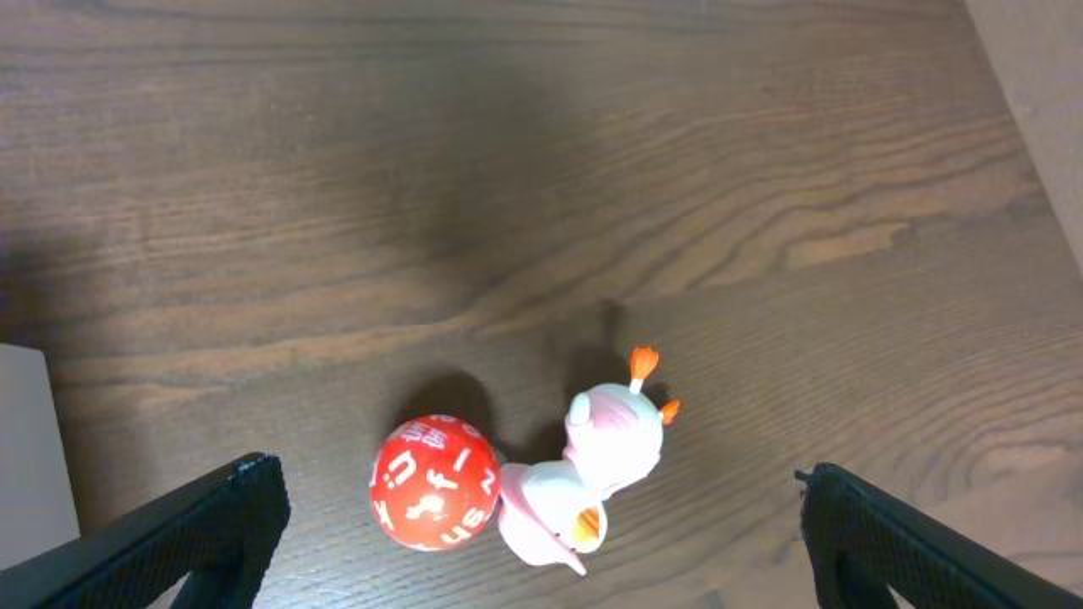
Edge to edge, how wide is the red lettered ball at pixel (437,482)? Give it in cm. around 6.1 centimeters
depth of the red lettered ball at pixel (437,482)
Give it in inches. around 9.7 inches
